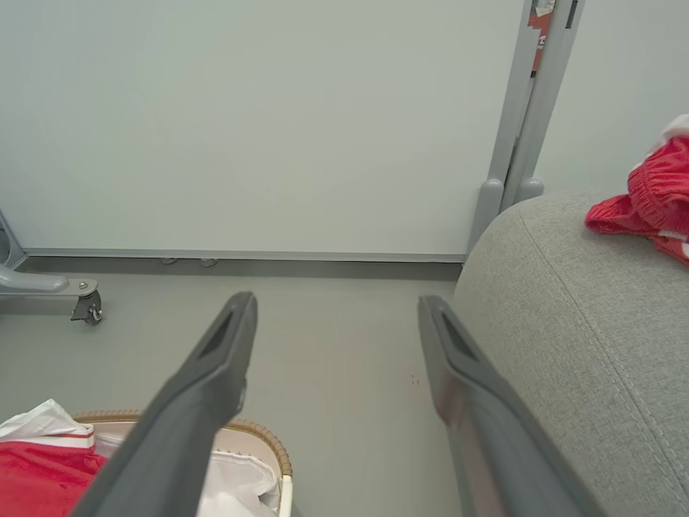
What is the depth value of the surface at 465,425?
7.8 cm
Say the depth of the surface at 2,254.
79.9 cm
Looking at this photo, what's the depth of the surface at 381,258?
82.8 cm
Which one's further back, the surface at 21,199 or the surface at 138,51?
The surface at 21,199
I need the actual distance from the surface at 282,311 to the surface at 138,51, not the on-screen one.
50.6 cm
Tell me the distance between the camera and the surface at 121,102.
66.0 cm
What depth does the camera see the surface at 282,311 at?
79.3 cm
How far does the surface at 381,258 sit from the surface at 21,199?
73.4 cm
